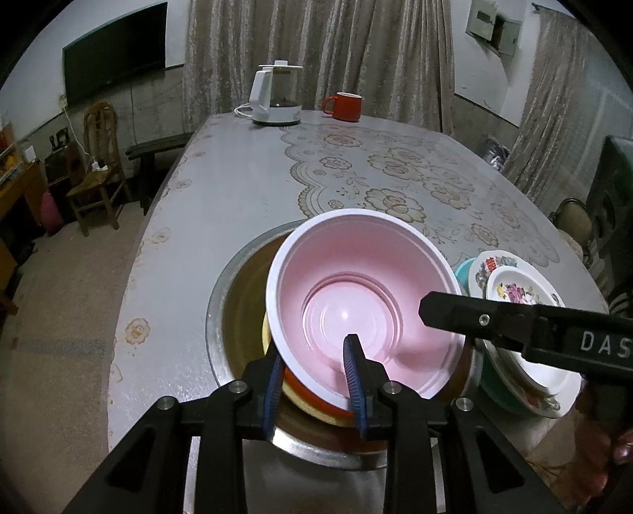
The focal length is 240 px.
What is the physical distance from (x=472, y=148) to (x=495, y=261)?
291.2cm

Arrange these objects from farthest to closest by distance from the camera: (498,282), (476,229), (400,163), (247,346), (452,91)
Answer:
(452,91) > (400,163) > (476,229) > (498,282) > (247,346)

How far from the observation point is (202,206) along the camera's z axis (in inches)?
10.95

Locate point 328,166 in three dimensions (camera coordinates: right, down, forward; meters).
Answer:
(0.022, -0.187, 0.384)

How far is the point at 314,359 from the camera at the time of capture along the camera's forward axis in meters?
0.14

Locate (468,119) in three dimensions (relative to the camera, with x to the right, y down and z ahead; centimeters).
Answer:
(167.7, -171.7, 185.3)

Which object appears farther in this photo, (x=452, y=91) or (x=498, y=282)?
(x=452, y=91)

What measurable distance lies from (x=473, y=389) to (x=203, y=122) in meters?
0.81

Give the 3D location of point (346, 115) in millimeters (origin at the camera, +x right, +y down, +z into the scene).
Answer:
(95, -493, 620)

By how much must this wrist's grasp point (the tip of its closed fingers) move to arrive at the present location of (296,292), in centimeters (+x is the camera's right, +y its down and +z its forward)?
(-1.1, -2.5, 1.9)

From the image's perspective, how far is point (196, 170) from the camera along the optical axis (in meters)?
0.34

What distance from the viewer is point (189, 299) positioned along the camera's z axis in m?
0.19

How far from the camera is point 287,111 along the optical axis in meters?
0.51

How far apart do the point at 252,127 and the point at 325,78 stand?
1.41 metres

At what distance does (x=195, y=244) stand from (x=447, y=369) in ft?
0.82

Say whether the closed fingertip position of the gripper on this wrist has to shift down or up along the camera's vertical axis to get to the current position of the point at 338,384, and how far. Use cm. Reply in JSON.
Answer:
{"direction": "down", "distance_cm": 2.4}

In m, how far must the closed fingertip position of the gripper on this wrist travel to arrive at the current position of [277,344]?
0.04

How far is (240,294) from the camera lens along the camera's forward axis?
0.15m

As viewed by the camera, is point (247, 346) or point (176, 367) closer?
point (247, 346)

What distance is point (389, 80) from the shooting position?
1.38m

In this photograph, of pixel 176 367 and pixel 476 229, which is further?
pixel 476 229

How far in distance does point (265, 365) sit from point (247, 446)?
86 mm

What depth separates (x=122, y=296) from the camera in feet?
0.59

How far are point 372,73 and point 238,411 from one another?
2124mm

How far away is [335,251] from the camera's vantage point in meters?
0.16

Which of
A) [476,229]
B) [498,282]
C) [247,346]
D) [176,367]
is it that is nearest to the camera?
[247,346]

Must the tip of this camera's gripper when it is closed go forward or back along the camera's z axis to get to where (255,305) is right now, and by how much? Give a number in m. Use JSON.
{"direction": "forward", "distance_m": 0.024}
